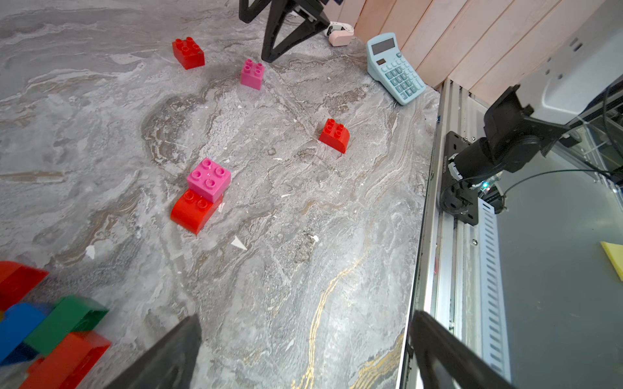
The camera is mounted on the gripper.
- jaws-to-pink brick at (x=208, y=180) translation (cm): left by 9.7; up by 0.4; forward by 14.2
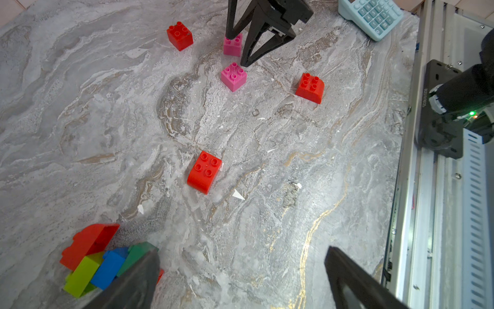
- jaws-to-pink brick at (x=234, y=75) translation (cm): left by 1.3; up by 7.2; forward by 24.6
